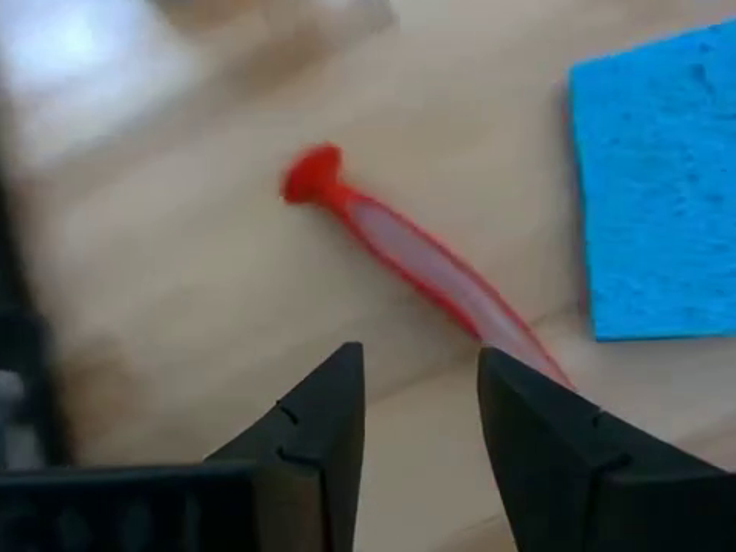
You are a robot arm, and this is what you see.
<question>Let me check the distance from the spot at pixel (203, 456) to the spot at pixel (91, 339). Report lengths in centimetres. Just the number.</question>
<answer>7.5</answer>
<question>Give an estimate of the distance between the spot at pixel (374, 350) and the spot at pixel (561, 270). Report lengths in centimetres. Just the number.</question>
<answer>8.1</answer>
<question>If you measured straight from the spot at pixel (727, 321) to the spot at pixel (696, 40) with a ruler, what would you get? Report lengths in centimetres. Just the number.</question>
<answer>10.0</answer>
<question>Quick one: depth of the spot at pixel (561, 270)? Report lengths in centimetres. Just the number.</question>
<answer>19.2</answer>
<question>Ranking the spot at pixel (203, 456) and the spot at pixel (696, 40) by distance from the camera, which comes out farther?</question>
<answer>spot at pixel (203, 456)</answer>
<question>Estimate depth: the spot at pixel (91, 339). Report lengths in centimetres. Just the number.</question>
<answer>22.7</answer>
